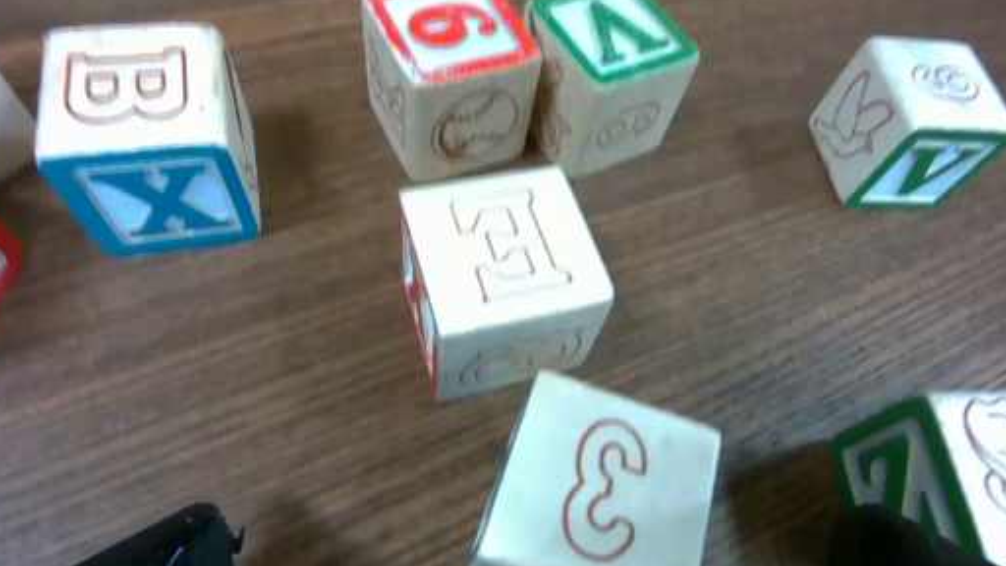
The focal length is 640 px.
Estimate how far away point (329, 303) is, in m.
0.138
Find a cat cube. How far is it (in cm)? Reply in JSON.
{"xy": [914, 122], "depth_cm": 14.6}
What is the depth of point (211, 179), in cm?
12.2
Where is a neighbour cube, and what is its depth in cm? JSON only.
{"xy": [983, 464], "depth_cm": 10.5}
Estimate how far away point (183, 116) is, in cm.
11.7
